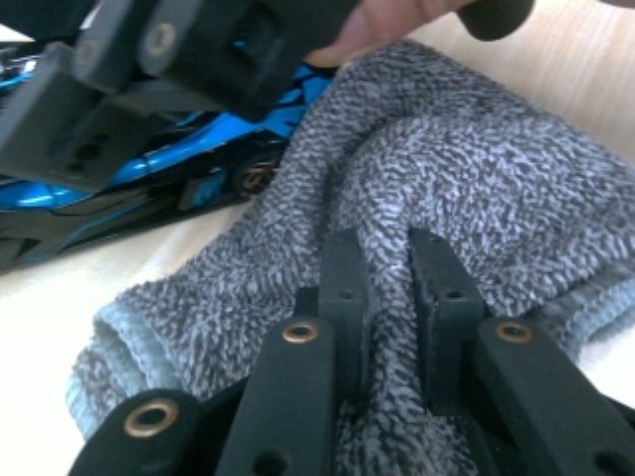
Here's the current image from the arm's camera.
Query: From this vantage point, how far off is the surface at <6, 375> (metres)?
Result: 0.121 m or so.
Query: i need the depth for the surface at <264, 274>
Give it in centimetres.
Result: 9.4 cm.
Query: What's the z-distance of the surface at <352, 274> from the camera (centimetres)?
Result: 8.0 cm from the camera.
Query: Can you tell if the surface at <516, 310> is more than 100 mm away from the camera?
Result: No.
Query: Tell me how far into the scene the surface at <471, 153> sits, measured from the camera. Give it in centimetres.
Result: 9.4 cm.
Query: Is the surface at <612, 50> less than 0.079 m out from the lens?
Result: No.
